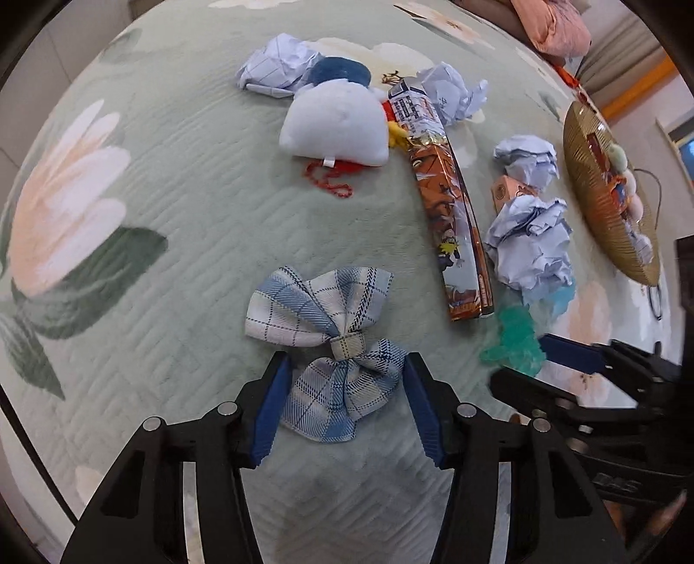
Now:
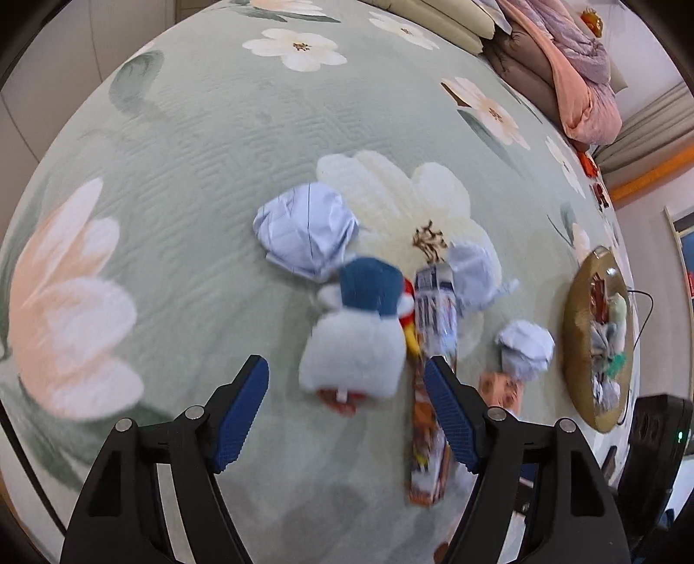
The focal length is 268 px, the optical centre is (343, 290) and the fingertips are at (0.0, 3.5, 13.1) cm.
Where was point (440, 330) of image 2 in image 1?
[421, 115]
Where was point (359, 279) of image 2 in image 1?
[324, 64]
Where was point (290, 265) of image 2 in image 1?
[268, 87]
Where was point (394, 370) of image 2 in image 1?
[378, 127]
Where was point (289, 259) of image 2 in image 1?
[266, 81]
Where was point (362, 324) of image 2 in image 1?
[333, 84]
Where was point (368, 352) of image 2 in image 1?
[344, 101]
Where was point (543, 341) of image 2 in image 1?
[541, 141]
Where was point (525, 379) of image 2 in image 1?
[537, 185]
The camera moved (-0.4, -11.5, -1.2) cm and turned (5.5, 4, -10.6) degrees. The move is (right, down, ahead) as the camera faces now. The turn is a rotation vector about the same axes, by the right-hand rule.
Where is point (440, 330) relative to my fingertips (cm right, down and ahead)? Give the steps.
Match in image 1: (421, 115)
Lens distortion: too large to triangulate
Estimated depth ≈ 17.1 cm
Right of the camera ≈ 6.5 cm
Down from the camera ≈ 2.7 cm
Offset = (right, down, depth) - fingertips = (6.5, 2.7, 17.1) - (0.0, 3.5, 13.1) = (6.5, -0.8, 4.0) cm
Is that point where the fingertips would close? no
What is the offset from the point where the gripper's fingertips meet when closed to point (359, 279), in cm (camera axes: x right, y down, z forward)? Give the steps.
Match in image 1: (324, 64)
Lens distortion: too large to triangulate
Estimated depth ≈ 14.0 cm
Right of the camera = (x - centre x) × depth / focal length = (359 - 343) × 14.0 / 268 = 0.8 cm
Down from the camera = (y - centre y) × depth / focal length = (279 - 290) × 14.0 / 268 = -0.6 cm
Offset = (right, down, depth) - fingertips = (0.8, -0.6, 14.0) - (0.0, 3.5, 13.1) = (0.8, -4.1, 0.9) cm
Is that point where the fingertips would close? no
